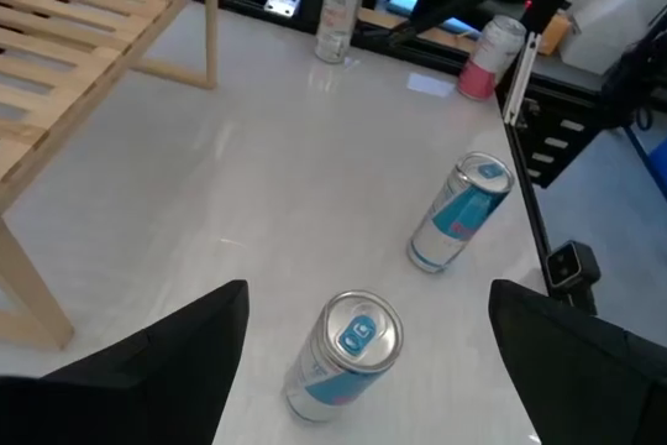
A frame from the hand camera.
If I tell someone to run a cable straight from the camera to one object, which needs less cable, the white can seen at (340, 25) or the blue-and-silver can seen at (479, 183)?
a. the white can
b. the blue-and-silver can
b. the blue-and-silver can
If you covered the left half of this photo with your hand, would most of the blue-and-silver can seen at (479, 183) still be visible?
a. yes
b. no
a. yes
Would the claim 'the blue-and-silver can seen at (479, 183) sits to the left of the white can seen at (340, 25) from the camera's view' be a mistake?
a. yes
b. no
a. yes
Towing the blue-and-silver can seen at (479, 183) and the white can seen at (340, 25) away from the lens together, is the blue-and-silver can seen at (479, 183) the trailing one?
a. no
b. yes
b. yes
